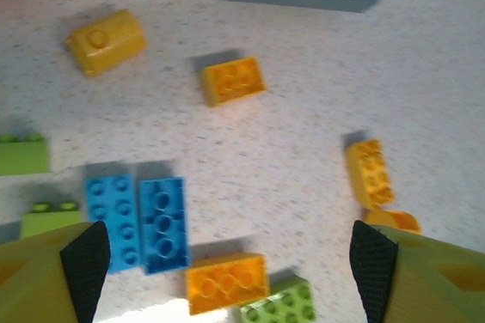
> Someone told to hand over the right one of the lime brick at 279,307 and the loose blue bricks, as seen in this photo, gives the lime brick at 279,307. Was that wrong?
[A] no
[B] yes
A
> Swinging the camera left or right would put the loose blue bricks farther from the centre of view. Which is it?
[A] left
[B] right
B
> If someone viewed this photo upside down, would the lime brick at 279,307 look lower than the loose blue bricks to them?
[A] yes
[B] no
B
